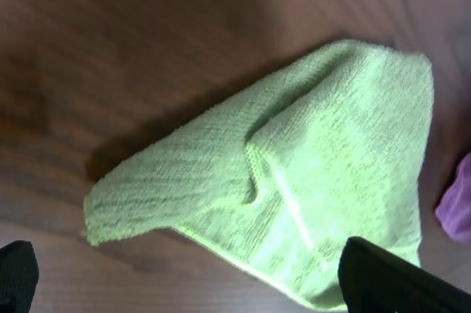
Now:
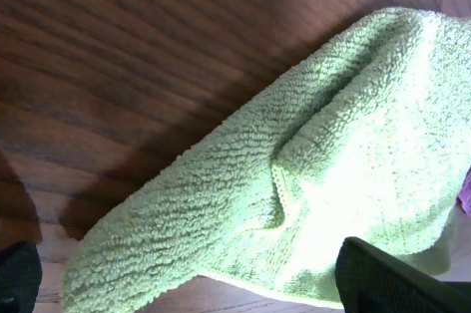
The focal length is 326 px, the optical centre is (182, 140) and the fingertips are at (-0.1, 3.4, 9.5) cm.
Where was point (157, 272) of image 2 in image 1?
[153, 204]
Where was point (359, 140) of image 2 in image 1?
[316, 130]
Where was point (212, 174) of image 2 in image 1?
[199, 139]
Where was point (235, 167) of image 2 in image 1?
[216, 137]
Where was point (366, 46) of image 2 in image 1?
[325, 65]
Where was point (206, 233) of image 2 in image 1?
[192, 183]
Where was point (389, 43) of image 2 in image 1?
[342, 64]
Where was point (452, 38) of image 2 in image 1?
[397, 66]
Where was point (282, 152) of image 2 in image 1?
[255, 134]
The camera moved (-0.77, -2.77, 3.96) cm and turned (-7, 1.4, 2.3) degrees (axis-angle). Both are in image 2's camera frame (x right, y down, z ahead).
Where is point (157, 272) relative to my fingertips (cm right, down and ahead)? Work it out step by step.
Match in image 1: (153, 204)
Lens distortion: small
With the camera's turn undone = (153, 204) rotated by (7, -1.4, -2.3) degrees = (147, 165)
Parallax in y = 165 - 272 = -107 px
Pixels from centre = 165 - 140 = 25 px
Depth = (focal length * move down - pixels from centre * move ahead) / parallax = (326 * (-2.77) - 25 * 3.96) / (-107) = (-903.02 - 99) / (-107) = -1002.02 / (-107) = 9.4 cm
Right of the camera = (x - centre x) * depth / focal length = (157 - 182) * 9.4 / 326 = -0.7 cm
Down from the camera = (y - centre y) * depth / focal length = (272 - 140) * 9.4 / 326 = 3.8 cm
From the fingertips = (right, down, depth) - fingertips = (-0.7, 3.8, 9.4) - (-0.1, 3.4, 9.5) = (-0.6, 0.4, -0.1) cm
Would closing now pinch that exact spot? yes
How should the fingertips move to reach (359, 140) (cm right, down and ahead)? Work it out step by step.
Match in image 1: (316, 130)
Lens distortion: small
With the camera's turn undone = (316, 130) rotated by (7, -1.4, -2.3) degrees = (307, 85)
Parallax in y = 85 - 140 = -55 px
Pixels from centre = 85 - 140 = -55 px
Depth = (focal length * move down - pixels from centre * move ahead) / parallax = (326 * (-2.77) - (-55) * 3.96) / (-55) = (-903.02 - (-217.8)) / (-55) = -685.22 / (-55) = 12.5 cm
Right of the camera = (x - centre x) * depth / focal length = (359 - 182) * 12.5 / 326 = 6.8 cm
Down from the camera = (y - centre y) * depth / focal length = (140 - 140) * 12.5 / 326 = 0.0 cm
From the fingertips = (right, down, depth) - fingertips = (6.8, 0.0, 12.5) - (-0.1, 3.4, 9.5) = (6.9, -3.4, 3.0) cm
Would closing now pinch that exact spot? no
